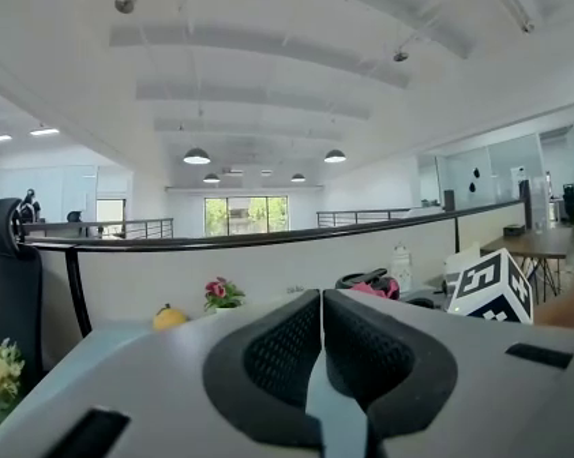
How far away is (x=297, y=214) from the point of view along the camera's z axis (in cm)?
655.5

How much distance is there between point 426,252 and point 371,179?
4.761 m

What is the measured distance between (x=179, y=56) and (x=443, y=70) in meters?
4.822

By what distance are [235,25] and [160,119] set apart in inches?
127.98

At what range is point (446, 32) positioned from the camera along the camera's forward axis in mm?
1606

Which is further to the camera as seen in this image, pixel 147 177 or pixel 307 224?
pixel 307 224

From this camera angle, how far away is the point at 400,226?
0.882m

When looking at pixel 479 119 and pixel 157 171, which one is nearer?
pixel 479 119

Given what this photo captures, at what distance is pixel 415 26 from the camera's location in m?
1.581

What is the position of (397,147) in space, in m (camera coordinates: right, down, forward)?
(2.578, -1.848, 4.103)

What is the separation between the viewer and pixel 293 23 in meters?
2.049

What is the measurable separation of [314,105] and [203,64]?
2.571 metres

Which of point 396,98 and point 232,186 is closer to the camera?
point 396,98

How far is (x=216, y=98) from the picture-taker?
3.675 meters

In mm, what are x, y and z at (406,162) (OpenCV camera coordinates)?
(2725, -1443, 4002)

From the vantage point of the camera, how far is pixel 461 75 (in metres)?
2.161

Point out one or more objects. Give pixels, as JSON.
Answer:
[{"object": "black office chair", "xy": [0, 259]}]

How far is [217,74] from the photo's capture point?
312.5 cm
